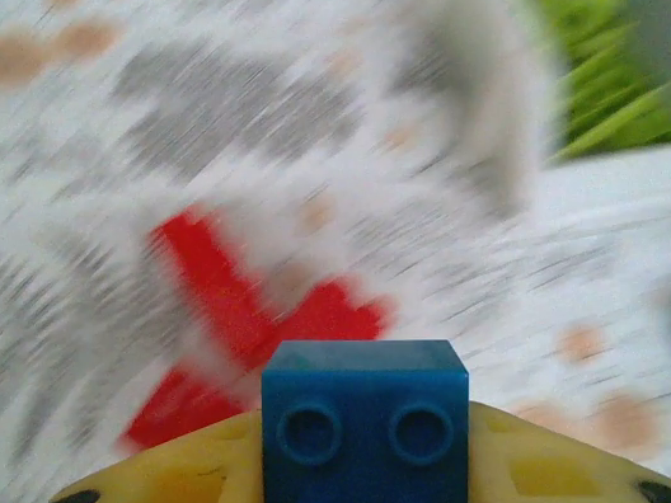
Input: Depth reading at the spot at [275, 417]? Answer in a sentence.
Output: The spot at [275, 417] is at a depth of 3.0 in.
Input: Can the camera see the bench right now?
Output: No
